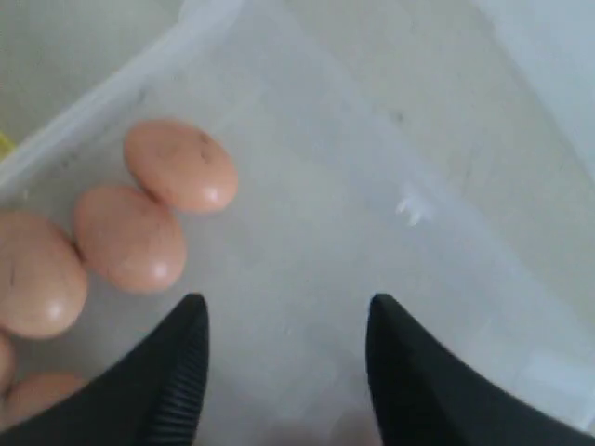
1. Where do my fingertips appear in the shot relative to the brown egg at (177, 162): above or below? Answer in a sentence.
The fingertips appear below the brown egg at (177, 162) in the shot.
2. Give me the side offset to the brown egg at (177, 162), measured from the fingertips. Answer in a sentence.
Lining my fingers up with the brown egg at (177, 162) takes a sideways move of 52 millimetres to the left.
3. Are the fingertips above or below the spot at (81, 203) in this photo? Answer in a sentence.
The fingertips appear below the spot at (81, 203) in the photo.
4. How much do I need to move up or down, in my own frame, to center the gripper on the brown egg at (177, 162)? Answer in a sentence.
In the wrist view, the vertical jog that puts the tool tip in line with the brown egg at (177, 162) is 17 millimetres up.
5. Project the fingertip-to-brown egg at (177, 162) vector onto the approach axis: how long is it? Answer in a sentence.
For the fingertips to be even with the brown egg at (177, 162), the arm must advance 101 millimetres.
